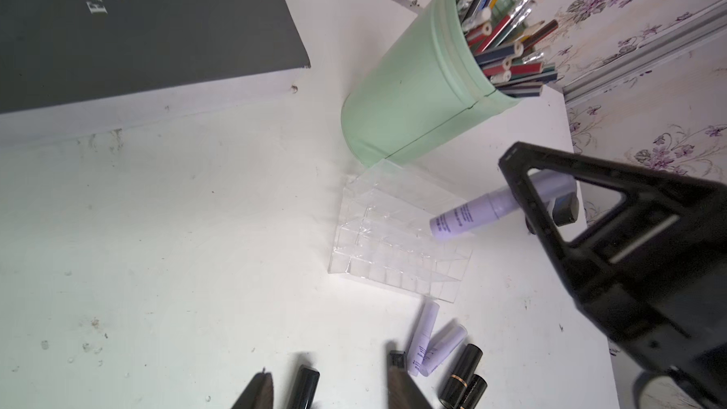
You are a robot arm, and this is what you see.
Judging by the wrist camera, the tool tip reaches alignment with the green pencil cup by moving up.
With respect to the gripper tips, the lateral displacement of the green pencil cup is 3 inches right.
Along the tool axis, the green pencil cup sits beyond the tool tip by 7 inches.
